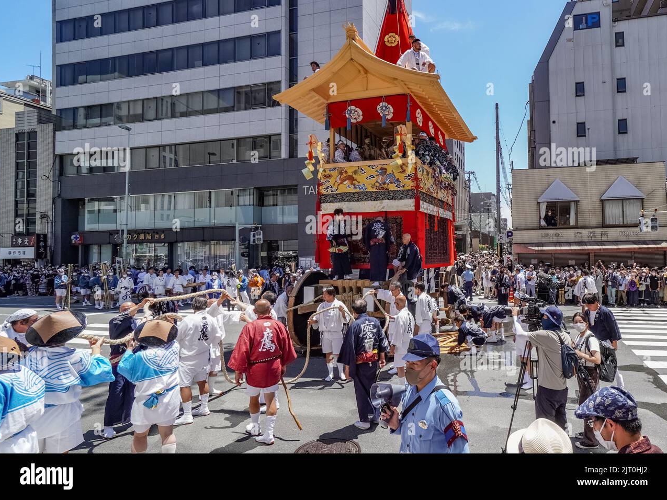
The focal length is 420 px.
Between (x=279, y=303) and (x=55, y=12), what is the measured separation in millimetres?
39671

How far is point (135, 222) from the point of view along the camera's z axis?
1349 inches

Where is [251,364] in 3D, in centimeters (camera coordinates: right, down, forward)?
(-109, 152, 561)

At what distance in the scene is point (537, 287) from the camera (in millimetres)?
16323

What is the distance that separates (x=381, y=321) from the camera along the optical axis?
10351 millimetres

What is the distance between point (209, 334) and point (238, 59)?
30065mm

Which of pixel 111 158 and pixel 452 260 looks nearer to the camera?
pixel 452 260

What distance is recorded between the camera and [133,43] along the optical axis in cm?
3407

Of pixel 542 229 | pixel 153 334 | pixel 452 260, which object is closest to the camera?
pixel 153 334

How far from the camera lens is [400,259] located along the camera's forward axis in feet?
34.9

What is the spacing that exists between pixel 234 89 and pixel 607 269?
27343 mm

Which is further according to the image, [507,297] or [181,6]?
[181,6]

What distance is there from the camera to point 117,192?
34.1 m

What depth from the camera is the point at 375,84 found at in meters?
11.7

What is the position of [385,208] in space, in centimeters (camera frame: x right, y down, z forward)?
(138, -109, 1108)

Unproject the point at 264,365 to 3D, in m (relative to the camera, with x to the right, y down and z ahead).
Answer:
(-0.91, 1.53, 5.59)

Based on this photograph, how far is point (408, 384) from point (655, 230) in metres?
22.5

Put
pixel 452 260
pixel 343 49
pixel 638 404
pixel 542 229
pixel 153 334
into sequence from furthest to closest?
pixel 542 229 → pixel 452 260 → pixel 343 49 → pixel 638 404 → pixel 153 334

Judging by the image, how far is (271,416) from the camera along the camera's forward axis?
5.59m

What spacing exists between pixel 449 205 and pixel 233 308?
35.4ft

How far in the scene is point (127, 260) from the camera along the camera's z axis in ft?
108

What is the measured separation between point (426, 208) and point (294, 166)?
65.4 feet

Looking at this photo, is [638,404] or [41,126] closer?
[638,404]
